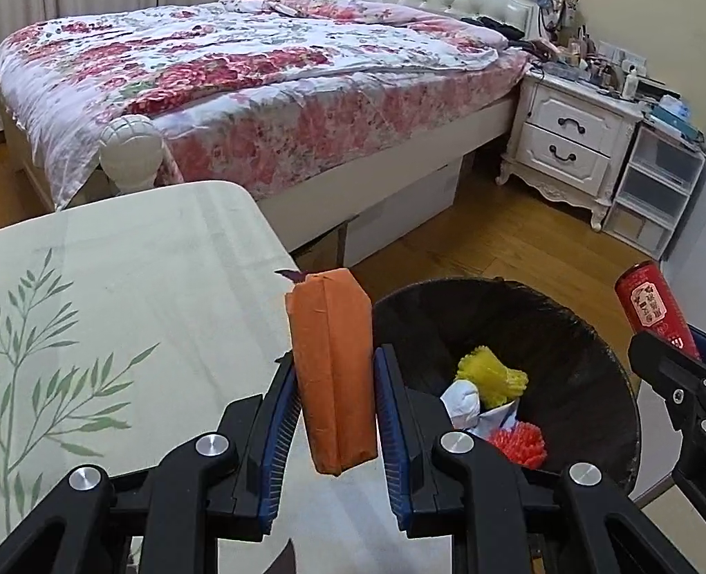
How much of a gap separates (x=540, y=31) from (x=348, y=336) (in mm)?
2148

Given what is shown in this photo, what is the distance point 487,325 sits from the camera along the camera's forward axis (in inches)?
16.91

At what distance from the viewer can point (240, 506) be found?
0.213 ft

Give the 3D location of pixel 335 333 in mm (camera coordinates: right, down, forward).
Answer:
(-4, 11, 103)

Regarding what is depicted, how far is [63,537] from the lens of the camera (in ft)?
0.151

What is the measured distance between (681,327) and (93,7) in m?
3.082

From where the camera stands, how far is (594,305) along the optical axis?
4.164 feet

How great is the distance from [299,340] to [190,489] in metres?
0.049

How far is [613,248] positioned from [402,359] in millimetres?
1585

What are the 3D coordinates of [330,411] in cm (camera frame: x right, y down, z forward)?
(-0.5, 3.1, 10.1)

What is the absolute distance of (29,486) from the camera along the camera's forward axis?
0.145m

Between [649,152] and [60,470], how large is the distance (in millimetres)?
1924

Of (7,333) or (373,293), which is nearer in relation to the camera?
(7,333)

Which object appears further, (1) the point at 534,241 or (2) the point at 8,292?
(1) the point at 534,241

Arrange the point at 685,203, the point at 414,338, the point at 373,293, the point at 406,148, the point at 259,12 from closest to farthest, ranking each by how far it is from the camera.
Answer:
the point at 414,338 → the point at 406,148 → the point at 373,293 → the point at 685,203 → the point at 259,12

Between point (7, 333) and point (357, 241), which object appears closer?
point (7, 333)

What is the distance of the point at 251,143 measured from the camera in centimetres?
67.9

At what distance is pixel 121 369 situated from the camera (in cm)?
21.1

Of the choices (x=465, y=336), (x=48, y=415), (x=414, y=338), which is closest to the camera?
(x=48, y=415)

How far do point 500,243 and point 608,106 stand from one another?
28.52 inches

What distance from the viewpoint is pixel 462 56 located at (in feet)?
3.919

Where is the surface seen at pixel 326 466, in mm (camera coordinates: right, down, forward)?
(-7, 47, 103)

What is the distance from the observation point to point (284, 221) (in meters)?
0.866
